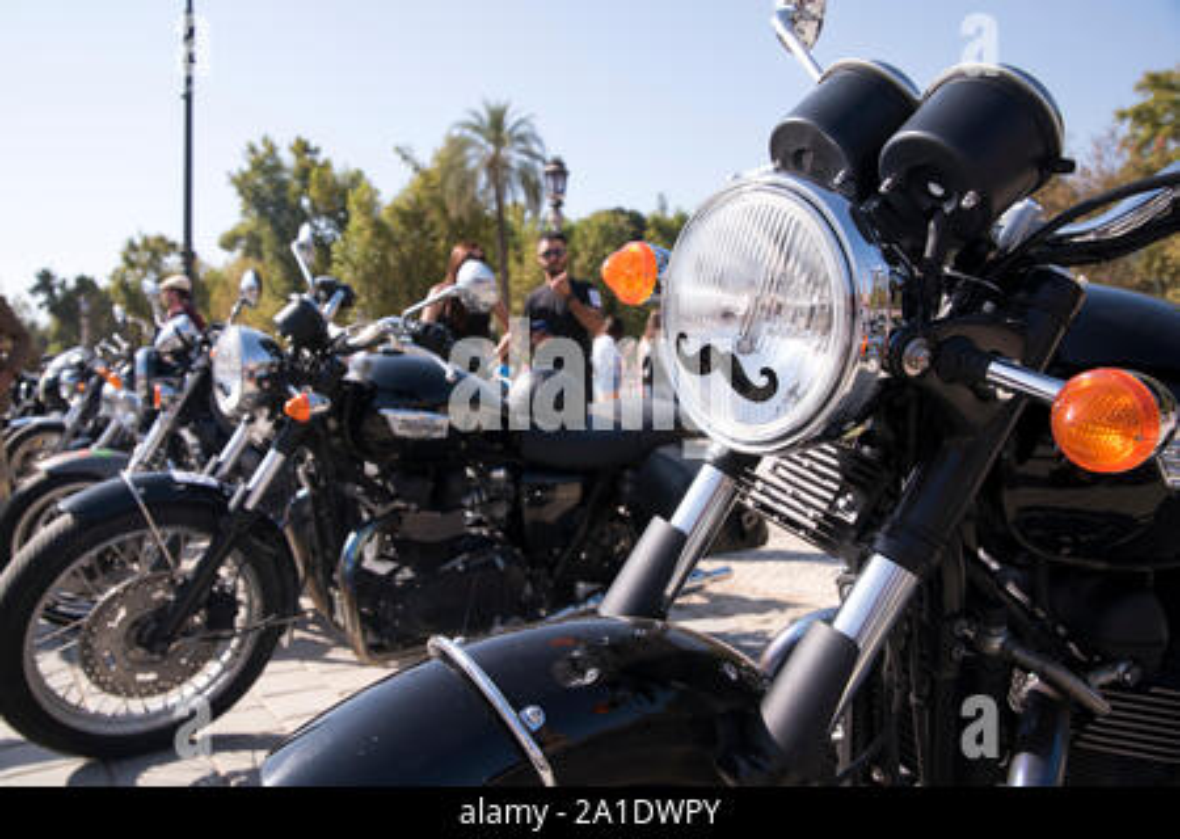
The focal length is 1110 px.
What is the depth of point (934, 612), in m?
0.892
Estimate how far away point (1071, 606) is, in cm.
95.6
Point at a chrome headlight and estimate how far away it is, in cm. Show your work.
Pixel: (774, 315)
Endpoints: (764, 452), (782, 174)
Apparent size = sqrt((782 - 764)^2 + (452 - 174)^2) = 279 px
Physical size ≈ 19.7 cm
Distance from the camera = focal length * physical size / apparent size = 1110 * 19.7 / 279 = 78.4 cm
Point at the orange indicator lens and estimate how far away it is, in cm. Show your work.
Pixel: (1107, 420)
Endpoints: (1055, 402), (1160, 439)
Apparent size = sqrt((1160 - 1055)^2 + (439 - 402)^2) = 111 px
Physical size ≈ 6.9 cm
Distance from the camera = focal length * physical size / apparent size = 1110 * 6.9 / 111 = 69.0 cm
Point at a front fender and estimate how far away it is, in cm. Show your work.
Pixel: (557, 696)
Endpoints: (263, 764), (761, 685)
Apparent size = sqrt((761 - 263)^2 + (764 - 685)^2) = 504 px
Physical size ≈ 32.2 cm
Distance from the camera = focal length * physical size / apparent size = 1110 * 32.2 / 504 = 70.9 cm
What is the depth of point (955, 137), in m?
0.778
